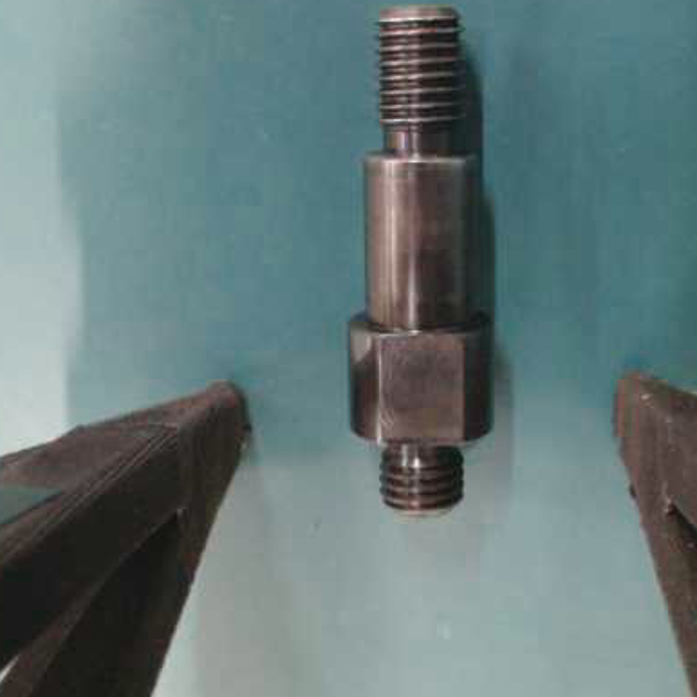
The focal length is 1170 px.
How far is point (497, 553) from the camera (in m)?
0.176
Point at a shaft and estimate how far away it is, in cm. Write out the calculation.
Pixel: (423, 260)
Opposite edges: (421, 6), (421, 510)
Apparent size = 510 - 6 = 504 px
Physical size ≈ 6.6 cm
Depth = focal length × physical size / apparent size = 1170 × 6.6 / 504 = 15.3 cm
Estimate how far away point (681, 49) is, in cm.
15.4
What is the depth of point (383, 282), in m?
0.153
